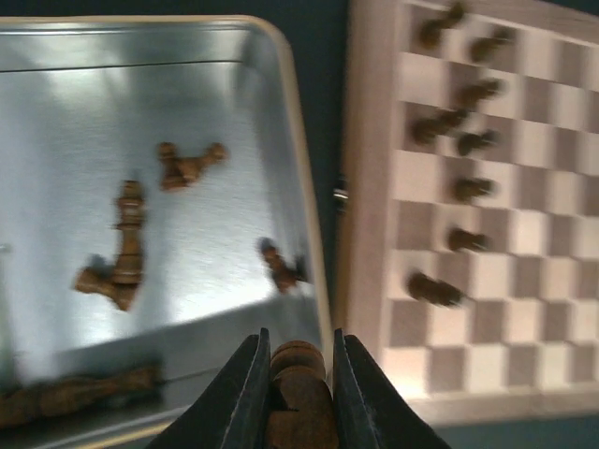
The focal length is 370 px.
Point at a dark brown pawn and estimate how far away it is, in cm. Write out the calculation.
Pixel: (469, 142)
Endpoints: (457, 147), (496, 132)
Size in pixels = √((496 - 457)² + (147 - 132)²) = 42 px
Physical size ≈ 2.5 cm
Depth = focal length · physical size / size in pixels = 370 · 2.5 / 42 = 22.0 cm
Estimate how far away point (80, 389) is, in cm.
18.8
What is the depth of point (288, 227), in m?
0.23
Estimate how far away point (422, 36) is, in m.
0.22
